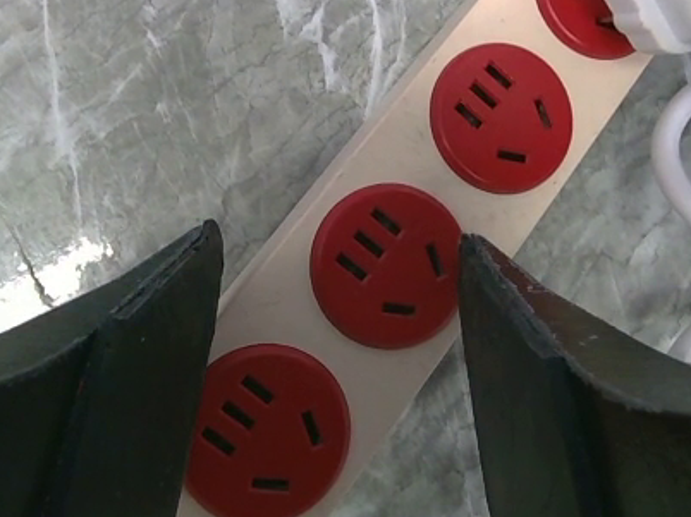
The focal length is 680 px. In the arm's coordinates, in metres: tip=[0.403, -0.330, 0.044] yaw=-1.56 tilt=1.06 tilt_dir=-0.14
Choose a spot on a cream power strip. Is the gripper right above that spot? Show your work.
Cream power strip: pixel (339, 320)
Where the gripper would land: (338, 245)
Error right in the picture ≈ 0.001 m
Error up in the picture ≈ -0.016 m
Picture right, in the arm's axes = (cos(yaw), sin(yaw)) = (cos(-1.56), sin(-1.56)) = (0.011, -1.000)
Picture up, in the arm's axes = (-sin(yaw), cos(yaw)) = (1.000, 0.011)
Move = error right × picture right + error up × picture up = 0.001 × (0.011, -1.000) + (-0.016) × (1.000, 0.011) = (-0.016, -0.001) m
Goal = tip + move = (0.403, -0.330) + (-0.016, -0.001) = (0.387, -0.331) m
Length of the move = √((-0.016)² + (-0.001)²) = 0.016 m
Lined up (within 0.02 m)? 0.016 < 0.02, so yes
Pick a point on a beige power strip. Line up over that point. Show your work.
Beige power strip: pixel (270, 306)
Where the gripper would land: (338, 245)
Error right in the picture ≈ -0.014 m
Error up in the picture ≈ -0.013 m
Picture right, in the arm's axes = (cos(yaw), sin(yaw)) = (cos(-1.56), sin(-1.56)) = (0.011, -1.000)
Picture up, in the arm's axes = (-sin(yaw), cos(yaw)) = (1.000, 0.011)
Move = error right × picture right + error up × picture up = -0.014 × (0.011, -1.000) + (-0.013) × (1.000, 0.011) = (-0.013, 0.014) m
Goal = tip + move = (0.403, -0.330) + (-0.013, 0.014) = (0.390, -0.316) m
Length of the move = √((-0.013)² + 0.014²) = 0.019 m
Lined up to begin with (within 0.02 m)? 0.019 < 0.02, so yes
